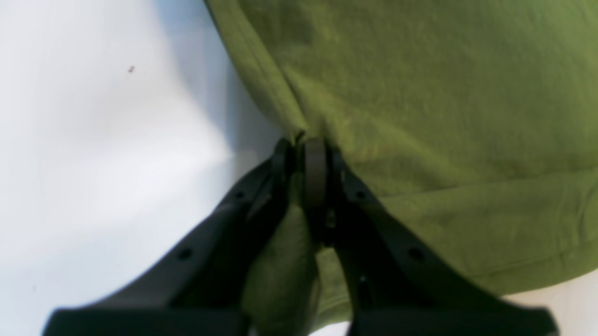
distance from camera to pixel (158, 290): 5.1cm.
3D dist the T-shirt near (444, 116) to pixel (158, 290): 15.9cm.
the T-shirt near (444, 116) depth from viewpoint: 14.9cm.
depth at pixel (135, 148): 12.8cm.
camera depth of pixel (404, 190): 14.5cm.
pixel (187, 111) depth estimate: 13.1cm.
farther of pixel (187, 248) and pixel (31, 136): Pixel (31, 136).
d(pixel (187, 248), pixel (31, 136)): 12.2cm.
